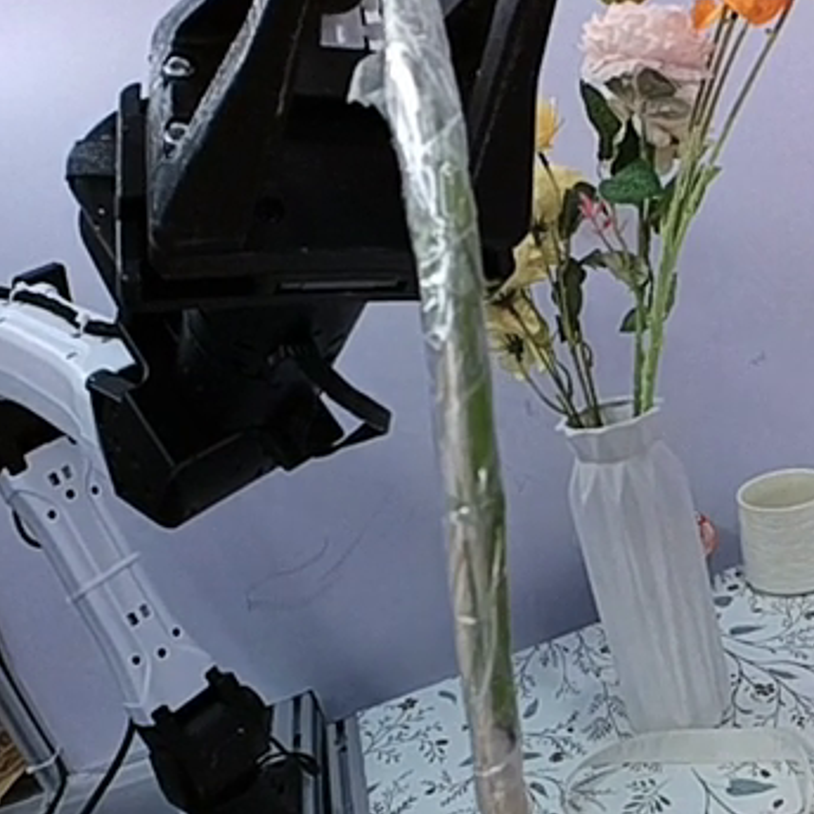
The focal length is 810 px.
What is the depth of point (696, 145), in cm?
41.6
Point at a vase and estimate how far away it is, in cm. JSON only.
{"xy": [630, 488], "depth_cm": 49.3}
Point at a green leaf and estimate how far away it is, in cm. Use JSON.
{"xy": [597, 105], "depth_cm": 40.4}
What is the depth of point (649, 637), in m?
0.53
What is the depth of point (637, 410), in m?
0.51
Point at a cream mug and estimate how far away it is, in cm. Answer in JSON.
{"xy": [798, 535], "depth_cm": 66.9}
